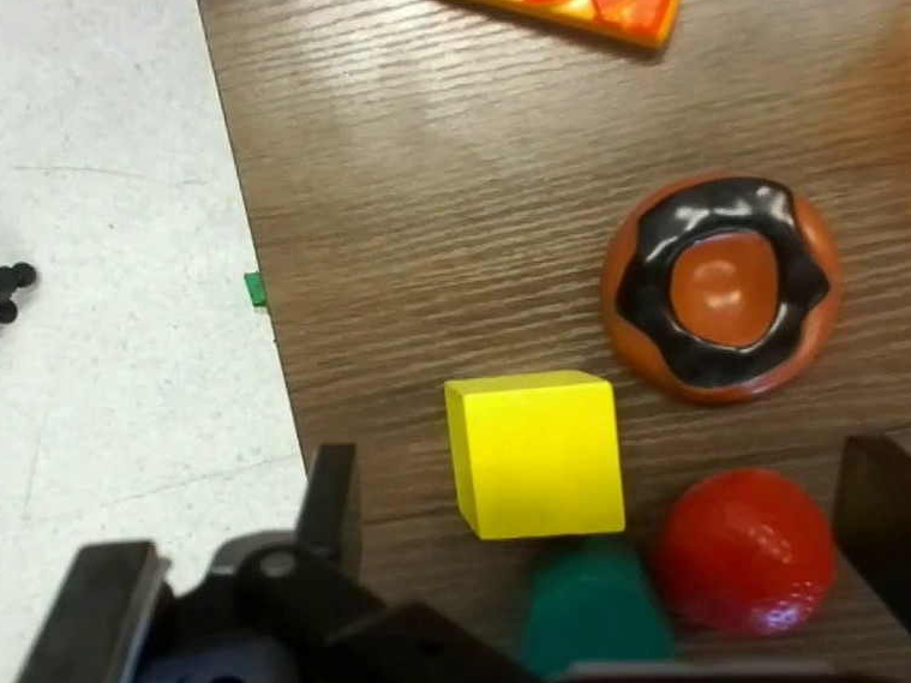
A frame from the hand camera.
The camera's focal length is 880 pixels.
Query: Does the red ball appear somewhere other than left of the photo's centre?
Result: yes
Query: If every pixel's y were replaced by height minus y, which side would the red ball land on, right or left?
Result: right
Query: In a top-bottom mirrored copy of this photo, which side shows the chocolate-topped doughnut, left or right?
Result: right
